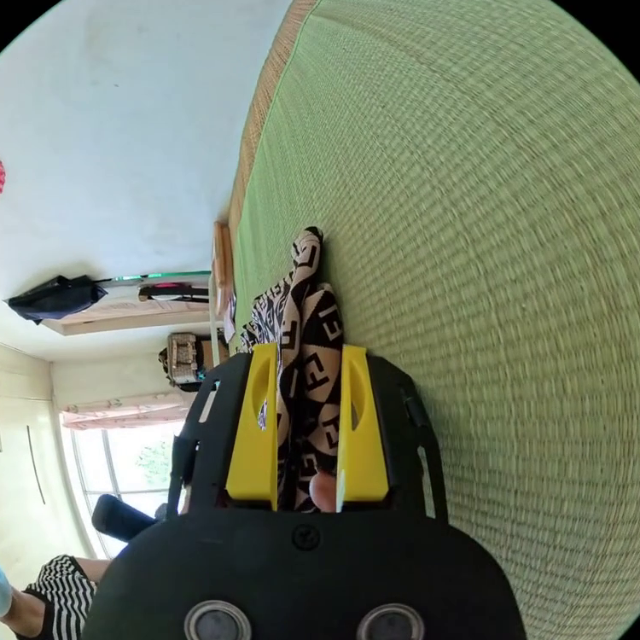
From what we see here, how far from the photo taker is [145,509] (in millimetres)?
2283

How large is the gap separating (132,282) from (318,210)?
5.367 ft

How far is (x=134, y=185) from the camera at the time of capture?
72.6 centimetres

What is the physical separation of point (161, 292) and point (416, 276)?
171.1 cm

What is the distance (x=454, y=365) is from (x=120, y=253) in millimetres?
1582

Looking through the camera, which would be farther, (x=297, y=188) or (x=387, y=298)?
(x=297, y=188)

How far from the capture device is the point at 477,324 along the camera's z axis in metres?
0.090

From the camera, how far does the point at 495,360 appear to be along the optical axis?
0.081 m

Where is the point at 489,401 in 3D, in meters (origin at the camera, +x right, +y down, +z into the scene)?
(0.071, 0.031, 0.081)

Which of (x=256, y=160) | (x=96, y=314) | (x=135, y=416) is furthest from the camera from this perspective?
(x=135, y=416)

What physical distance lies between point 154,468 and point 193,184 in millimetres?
3773

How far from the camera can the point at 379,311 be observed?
15.6cm

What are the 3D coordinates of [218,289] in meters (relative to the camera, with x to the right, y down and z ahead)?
(-0.446, -0.144, 1.006)

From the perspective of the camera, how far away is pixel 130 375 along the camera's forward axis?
2.631m

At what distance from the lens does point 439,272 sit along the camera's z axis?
0.111 meters

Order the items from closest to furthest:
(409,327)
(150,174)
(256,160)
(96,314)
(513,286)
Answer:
(513,286)
(409,327)
(256,160)
(150,174)
(96,314)

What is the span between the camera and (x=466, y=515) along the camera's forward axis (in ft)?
0.252

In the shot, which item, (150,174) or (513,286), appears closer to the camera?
(513,286)

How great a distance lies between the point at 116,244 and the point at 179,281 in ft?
1.684

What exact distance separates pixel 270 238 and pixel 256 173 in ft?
0.789

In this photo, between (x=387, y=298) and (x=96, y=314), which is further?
(x=96, y=314)

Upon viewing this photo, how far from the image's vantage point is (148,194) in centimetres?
79.7

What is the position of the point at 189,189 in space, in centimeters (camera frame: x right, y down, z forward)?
(-54.4, -57.5, 86.3)
